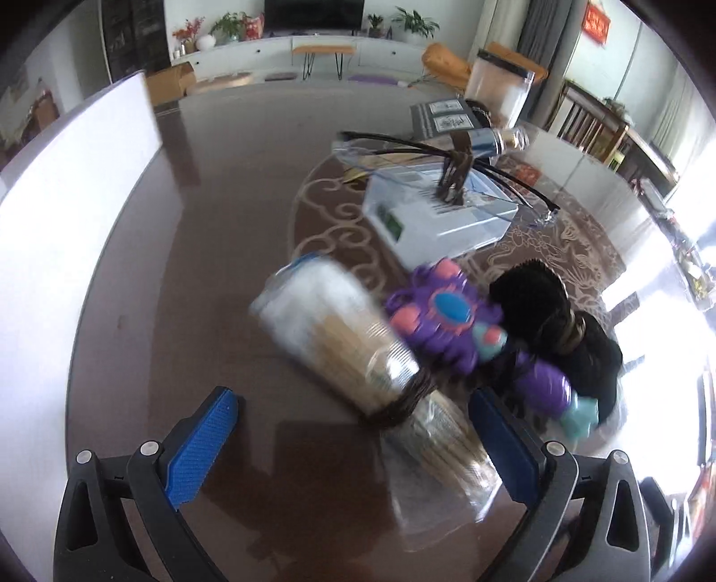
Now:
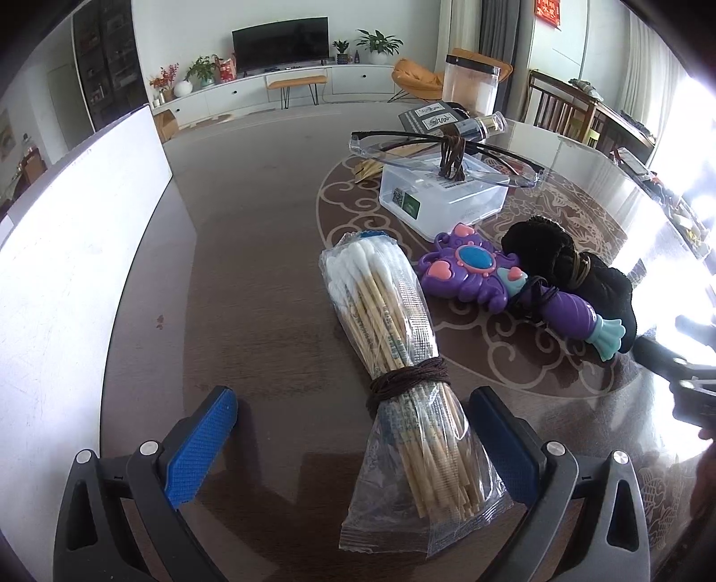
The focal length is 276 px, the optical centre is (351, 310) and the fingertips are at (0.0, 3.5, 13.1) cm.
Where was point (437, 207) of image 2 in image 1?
[422, 237]
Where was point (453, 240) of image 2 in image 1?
[433, 279]
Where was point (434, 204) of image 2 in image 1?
[419, 234]
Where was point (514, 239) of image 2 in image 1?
[504, 288]
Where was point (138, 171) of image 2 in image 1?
[122, 144]
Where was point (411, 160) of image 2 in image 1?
[407, 169]
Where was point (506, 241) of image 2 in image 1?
[495, 288]
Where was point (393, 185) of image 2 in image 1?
[379, 198]
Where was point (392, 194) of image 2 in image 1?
[377, 208]
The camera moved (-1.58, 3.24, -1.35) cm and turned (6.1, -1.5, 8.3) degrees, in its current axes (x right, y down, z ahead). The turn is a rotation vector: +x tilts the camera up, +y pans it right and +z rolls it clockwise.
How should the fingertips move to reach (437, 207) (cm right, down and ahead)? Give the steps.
Same point in image 1: (422, 237)
Lens distortion: too large to triangulate
Depth by eye ≈ 15.5 cm
Right of the camera ≈ 5.3 cm
Down from the camera ≈ -6.3 cm
From the fingertips = (right, down, depth) − fingertips = (5.3, -6.3, 15.5) − (0.0, 3.5, 13.1) = (5.3, -9.8, 2.4) cm
Between the fingers? no
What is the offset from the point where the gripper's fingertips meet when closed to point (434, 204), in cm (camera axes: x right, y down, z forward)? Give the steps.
Same point in image 1: (419, 234)
Lens distortion: too large to triangulate
Depth by eye ≈ 15.5 cm
Right of the camera ≈ 5.1 cm
Down from the camera ≈ -6.5 cm
From the fingertips = (right, down, depth) − fingertips = (5.1, -6.5, 15.5) − (0.0, 3.5, 13.1) = (5.1, -10.0, 2.4) cm
Between the fingers? no
